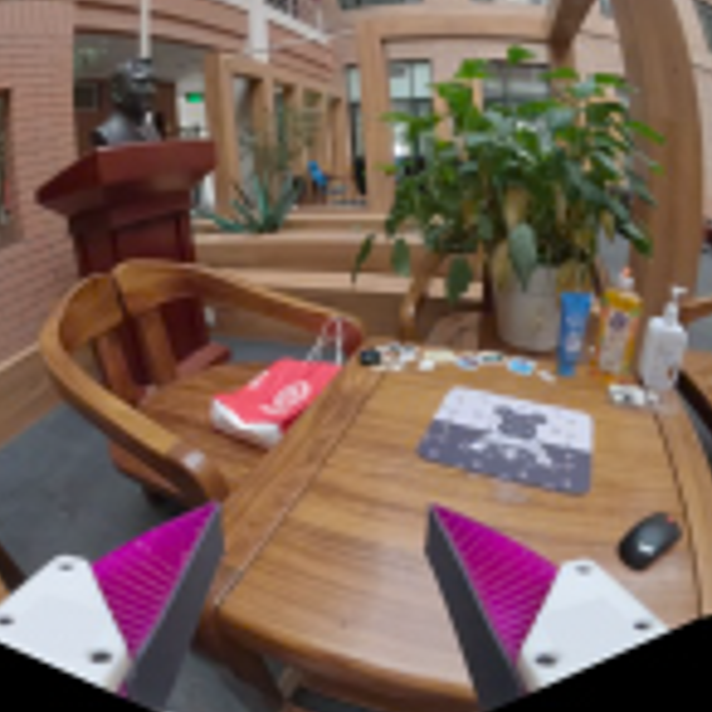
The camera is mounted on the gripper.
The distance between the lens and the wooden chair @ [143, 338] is 108.6 cm.
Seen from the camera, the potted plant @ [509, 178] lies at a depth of 102.9 cm.
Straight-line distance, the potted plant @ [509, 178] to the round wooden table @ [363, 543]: 99.1 cm.
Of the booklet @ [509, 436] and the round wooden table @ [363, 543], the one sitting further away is the booklet.
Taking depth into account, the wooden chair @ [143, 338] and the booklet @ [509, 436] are 96.6 cm apart.
